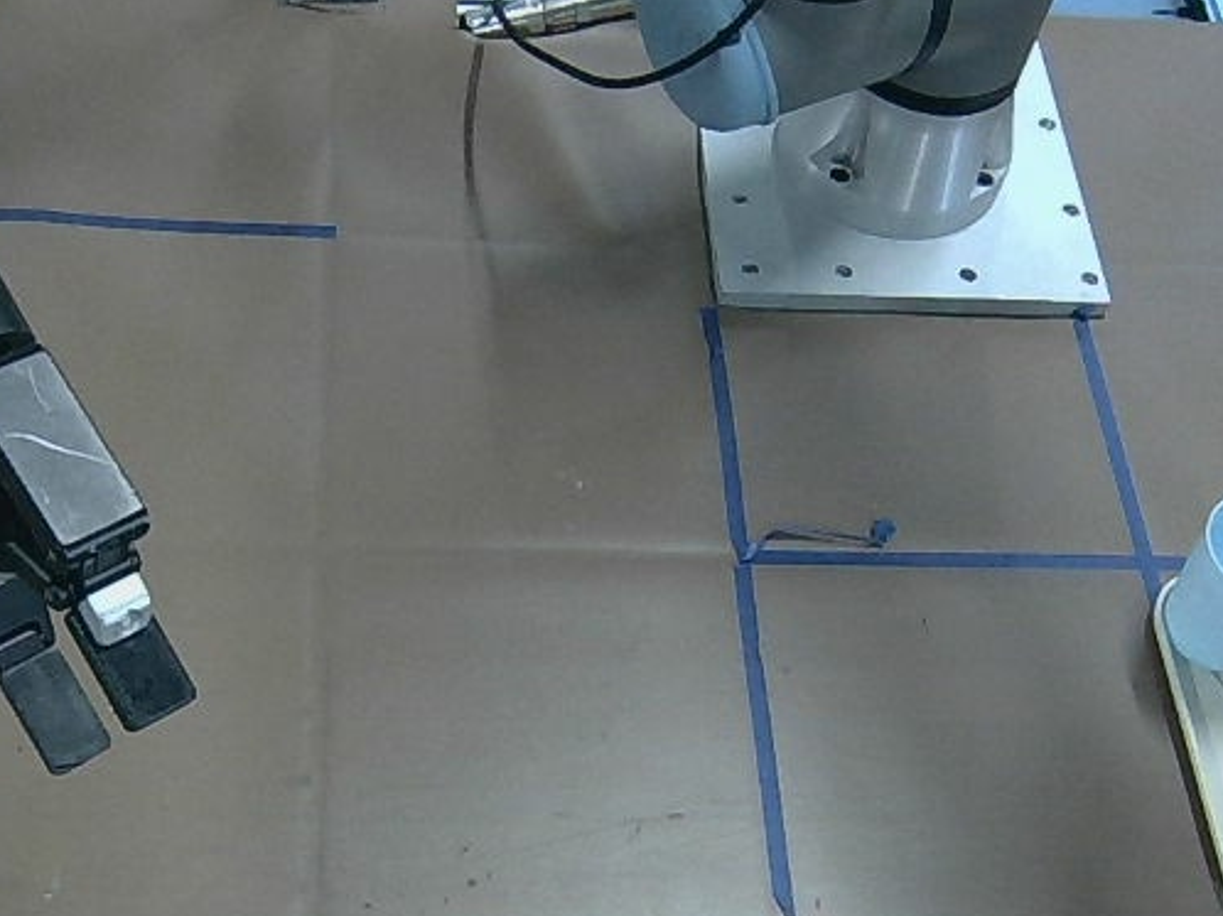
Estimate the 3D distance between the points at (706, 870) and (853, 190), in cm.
47.7
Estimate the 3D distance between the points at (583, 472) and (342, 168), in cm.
28.3
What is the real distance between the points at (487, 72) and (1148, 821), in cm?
63.8
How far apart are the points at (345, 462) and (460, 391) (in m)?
0.091
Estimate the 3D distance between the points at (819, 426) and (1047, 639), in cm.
18.8
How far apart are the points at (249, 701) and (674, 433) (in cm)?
31.0
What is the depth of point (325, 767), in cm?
90.2
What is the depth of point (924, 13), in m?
0.935
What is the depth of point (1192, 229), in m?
1.139
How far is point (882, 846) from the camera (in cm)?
89.9
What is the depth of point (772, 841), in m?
0.895
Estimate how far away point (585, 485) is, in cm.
100.4
